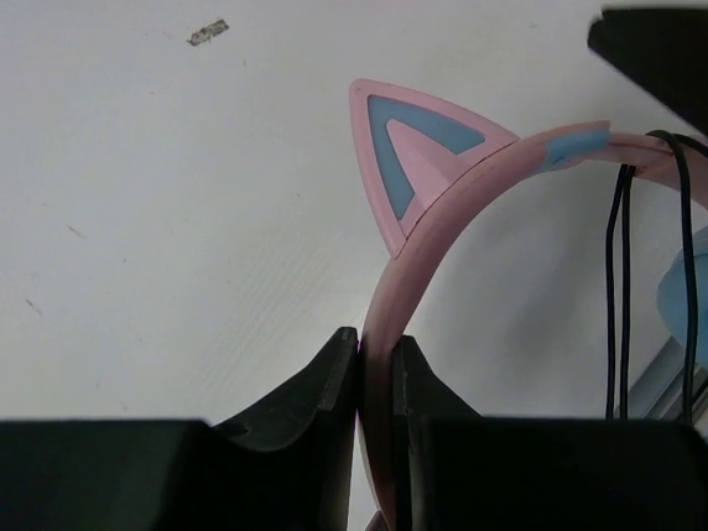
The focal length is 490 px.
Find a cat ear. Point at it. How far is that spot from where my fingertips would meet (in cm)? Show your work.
Where the fingertips would meet: at (376, 344), depth ≈ 14.9 cm
Cat ear: at (416, 142), depth ≈ 13.9 cm
Ahead = object depth - fingertip depth = 13.9 - 14.9 = -1.0 cm
Right of the fingertips ≈ 1.2 cm
Down from the fingertips ≈ -5.9 cm
Distance = sqrt(ahead^2 + right^2 + down^2) = sqrt((-1.0)^2 + 1.2^2 + (-5.9)^2) = 6.1 cm
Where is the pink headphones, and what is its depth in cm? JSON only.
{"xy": [436, 161], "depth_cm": 13.9}
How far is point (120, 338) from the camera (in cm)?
34.9
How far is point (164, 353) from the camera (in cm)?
34.6
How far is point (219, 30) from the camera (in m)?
0.347
